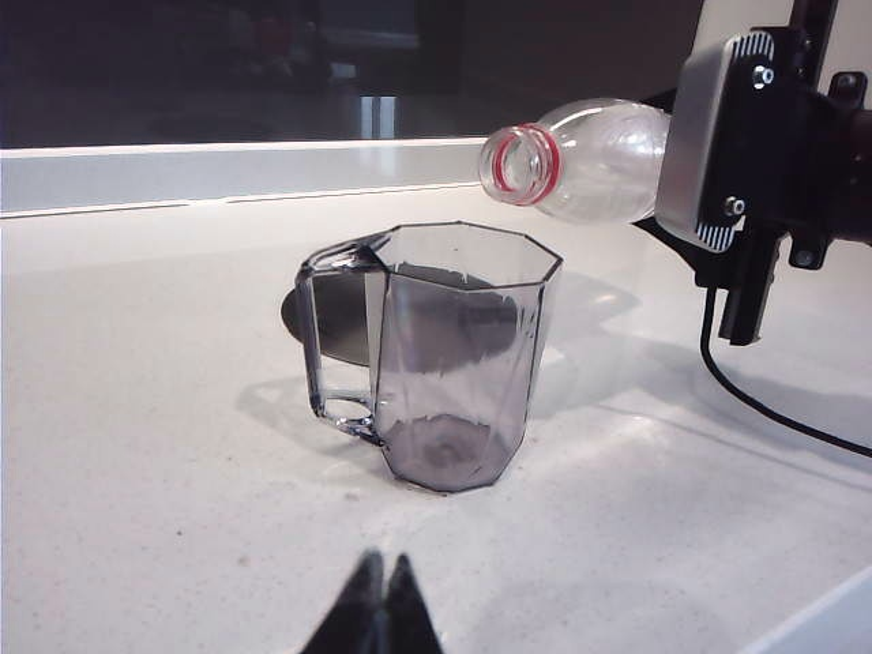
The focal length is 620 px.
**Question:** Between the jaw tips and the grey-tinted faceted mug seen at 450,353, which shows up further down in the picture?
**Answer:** the jaw tips

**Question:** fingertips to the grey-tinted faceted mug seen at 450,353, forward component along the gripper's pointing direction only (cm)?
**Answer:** 14.3 cm

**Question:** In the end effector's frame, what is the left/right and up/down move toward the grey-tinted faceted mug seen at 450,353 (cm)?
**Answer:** 0.9 cm right, 4.7 cm down

